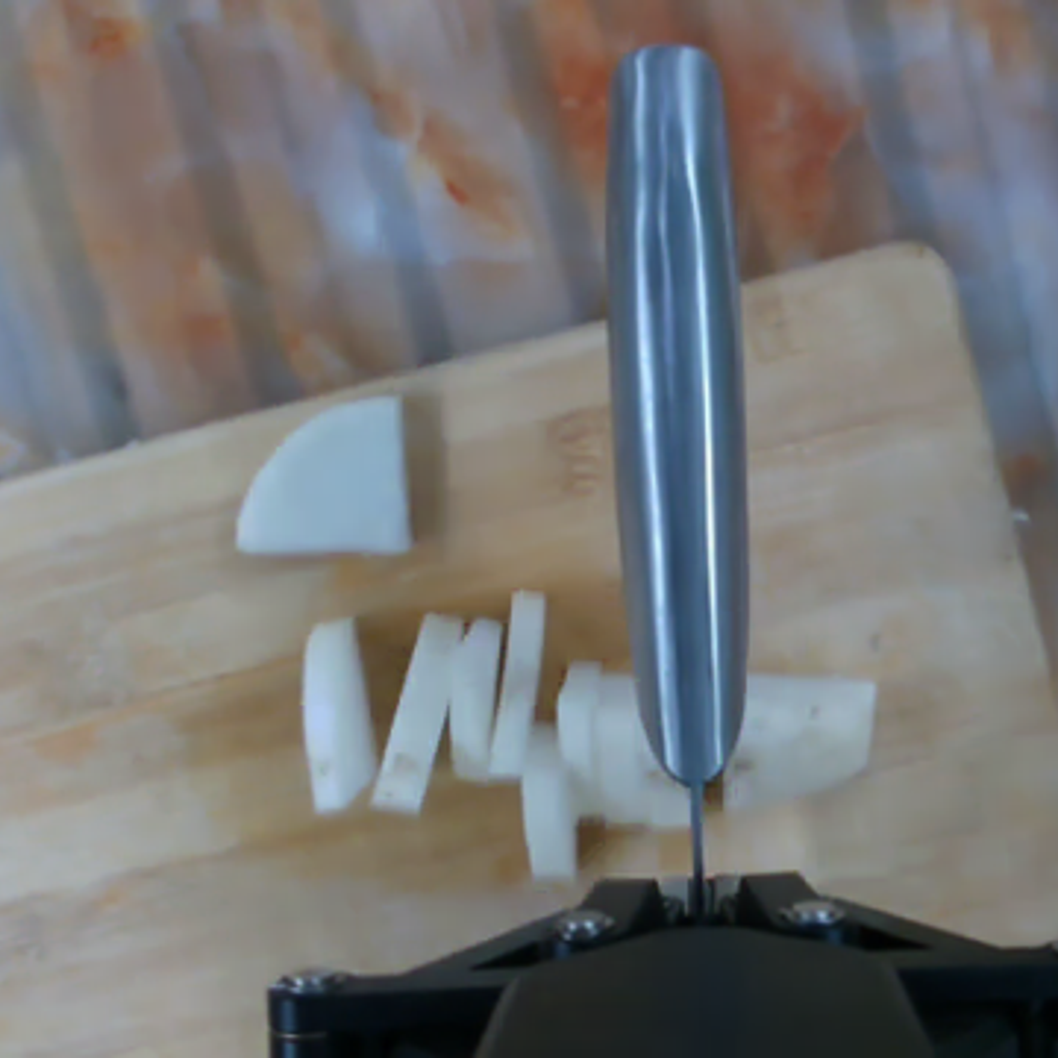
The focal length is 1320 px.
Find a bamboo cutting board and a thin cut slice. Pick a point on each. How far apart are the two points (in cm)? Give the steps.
Bamboo cutting board: pixel (57, 868), depth ≈ 32.3 cm
Thin cut slice: pixel (324, 504), depth ≈ 30.4 cm
Offset in the image plane ≈ 11.2 cm
Depth offset = 32.3 - 30.4 = 1.9 cm
Total distance = √(offset in the image plane² + depth offset²) = √(11.2² + 1.9²) = 11.4 cm
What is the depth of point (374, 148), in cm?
32.0
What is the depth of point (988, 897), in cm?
31.9
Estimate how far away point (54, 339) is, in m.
0.327
